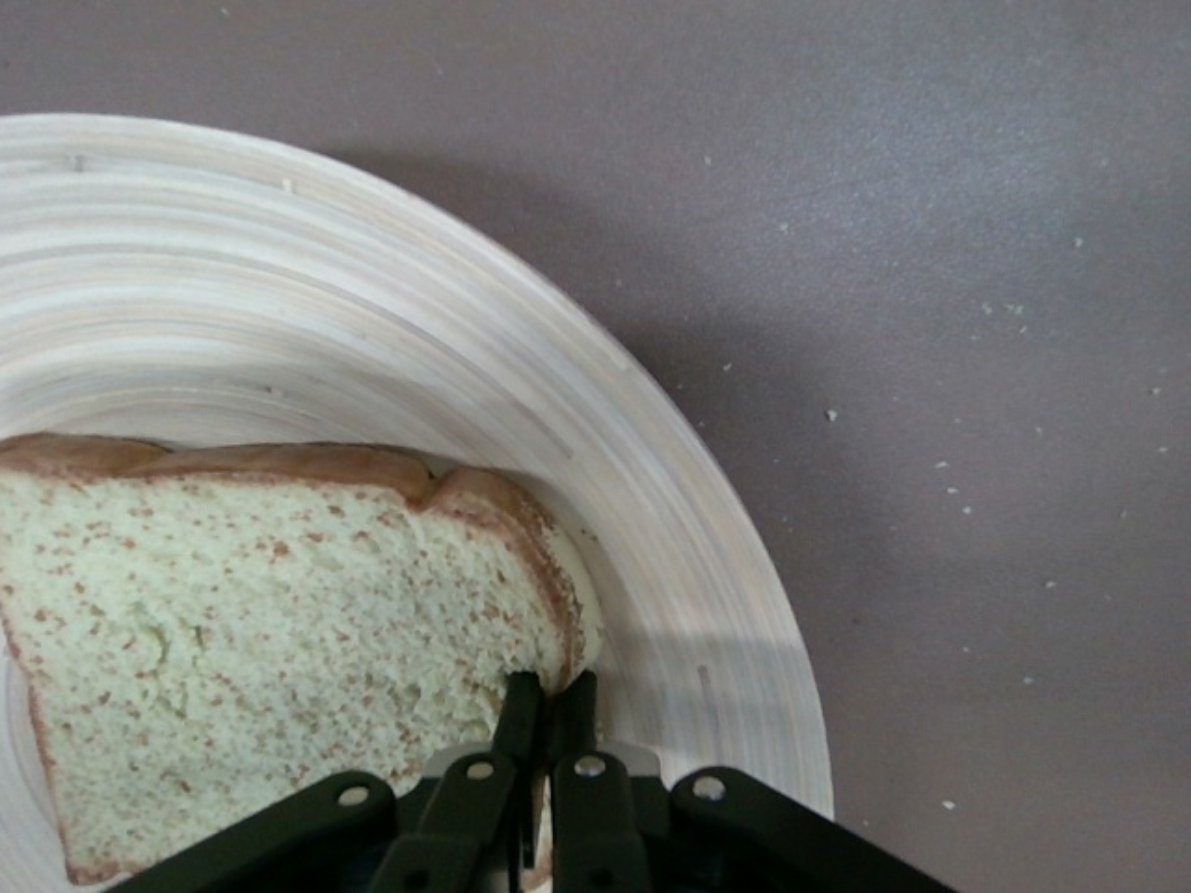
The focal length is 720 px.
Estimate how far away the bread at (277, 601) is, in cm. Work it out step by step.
Physical size ≈ 12.4 cm
Endpoints: (23, 668), (558, 529)
Size in pixels = √((558 - 23)² + (668 - 529)²) = 553 px
Distance from the camera = focal length × physical size / size in pixels = 720 × 12.4 / 553 = 16.1 cm
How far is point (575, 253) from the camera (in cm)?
16.7
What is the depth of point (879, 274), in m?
0.160
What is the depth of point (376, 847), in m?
0.106
